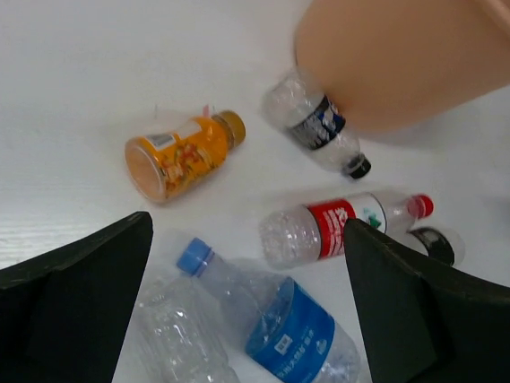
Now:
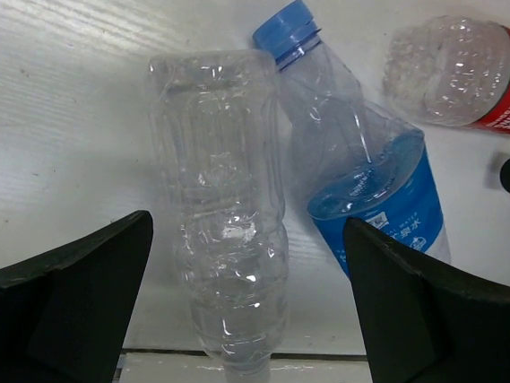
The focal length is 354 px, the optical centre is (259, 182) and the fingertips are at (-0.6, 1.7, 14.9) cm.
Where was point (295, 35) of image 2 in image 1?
[199, 256]
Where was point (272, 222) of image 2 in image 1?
[221, 371]
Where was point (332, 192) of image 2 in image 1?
[253, 334]
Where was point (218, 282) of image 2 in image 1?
out of view
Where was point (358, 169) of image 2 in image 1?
[261, 316]
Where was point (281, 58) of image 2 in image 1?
[196, 271]
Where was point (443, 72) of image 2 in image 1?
[284, 241]
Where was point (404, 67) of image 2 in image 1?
[270, 241]
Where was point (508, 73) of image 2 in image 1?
[317, 230]
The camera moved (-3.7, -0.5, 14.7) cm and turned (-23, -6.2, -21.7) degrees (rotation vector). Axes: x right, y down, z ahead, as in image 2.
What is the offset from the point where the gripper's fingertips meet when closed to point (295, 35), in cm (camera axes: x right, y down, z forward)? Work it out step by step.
In image 1: (199, 256)
Lens distortion: small
Without the rotation = (199, 256) rotated by (23, 6.2, 21.7) degrees = (241, 95)
Disparity in y = 95 - 35 = 60 px
Pixels from centre = 95 - 182 = -87 px
Depth = (focal length · move down - pixels from centre · move ahead) / disparity = (354 · (-0.5) - (-87) · 14.7) / 60 = (-177 - (-1278.9)) / 60 = 1101.9 / 60 = 18.4 cm
Right of the camera = (x - centre x) · depth / focal length = (295 - 259) · 18.4 / 354 = 1.9 cm
Down from the camera = (y - centre y) · depth / focal length = (35 - 182) · 18.4 / 354 = -7.6 cm
From the fingertips = (right, down, depth) - fingertips = (1.9, -7.6, 18.4) - (-0.6, 1.7, 14.9) = (2.5, -9.3, 3.5) cm
Would closing now pinch that exact spot? no
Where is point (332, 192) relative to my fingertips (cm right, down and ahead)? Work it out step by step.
In image 1: (253, 334)
Lens distortion: small
Without the rotation = (253, 334) rotated by (23, 6.2, 21.7) degrees = (264, 182)
Disparity in x = 264 - 332 = -68 px
Pixels from centre = 264 - 259 = 5 px
Depth = (focal length · move right - pixels from centre · move ahead) / disparity = (354 · (-3.7) - 5 · 14.7) / (-68) = (-1309.8 - 73.5) / (-68) = -1383.3 / (-68) = 20.3 cm
Right of the camera = (x - centre x) · depth / focal length = (332 - 259) · 20.3 / 354 = 4.2 cm
Down from the camera = (y - centre y) · depth / focal length = (192 - 182) · 20.3 / 354 = 0.6 cm
From the fingertips = (right, down, depth) - fingertips = (4.2, 0.6, 20.3) - (-0.6, 1.7, 14.9) = (4.8, -1.1, 5.4) cm
Would closing now pinch that exact spot? no
